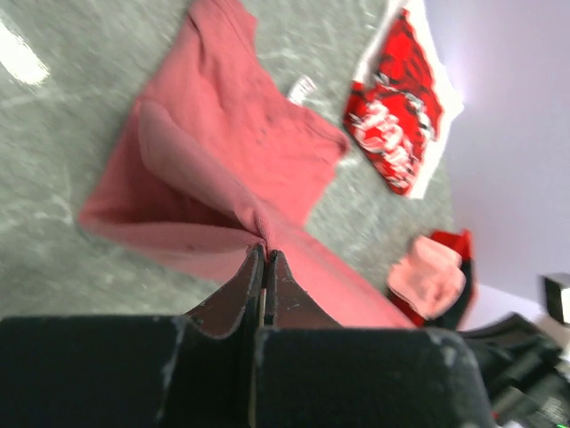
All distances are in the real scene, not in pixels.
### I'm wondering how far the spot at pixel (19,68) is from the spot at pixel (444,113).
61.7 cm

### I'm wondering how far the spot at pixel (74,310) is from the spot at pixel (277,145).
25.0 cm

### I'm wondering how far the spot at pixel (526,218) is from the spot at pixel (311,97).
58.4 cm

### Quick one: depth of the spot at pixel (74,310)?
29.1 cm

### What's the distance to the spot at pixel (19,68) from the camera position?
23.0 cm

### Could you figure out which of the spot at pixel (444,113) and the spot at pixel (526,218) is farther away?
The spot at pixel (526,218)

